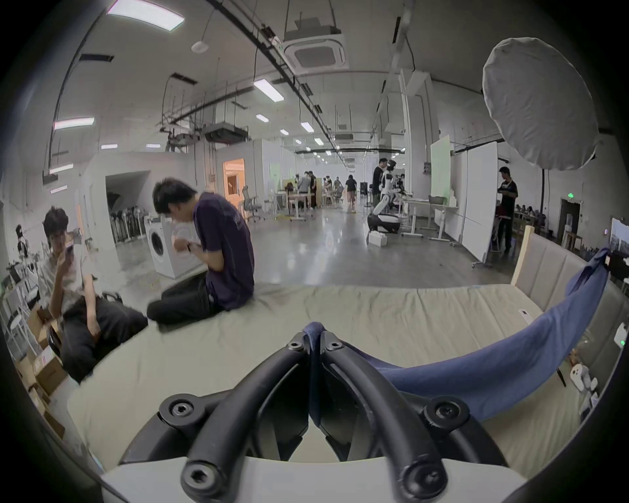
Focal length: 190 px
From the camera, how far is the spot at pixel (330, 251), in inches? ~112.5 in.
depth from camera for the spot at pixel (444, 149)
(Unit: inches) ~108.5 in.
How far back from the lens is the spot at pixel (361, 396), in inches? ~2.1 in.
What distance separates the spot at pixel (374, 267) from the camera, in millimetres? ~2237 mm.
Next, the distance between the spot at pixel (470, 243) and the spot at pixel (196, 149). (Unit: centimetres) ~847.3 cm.
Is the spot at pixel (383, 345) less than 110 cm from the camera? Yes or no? Yes.
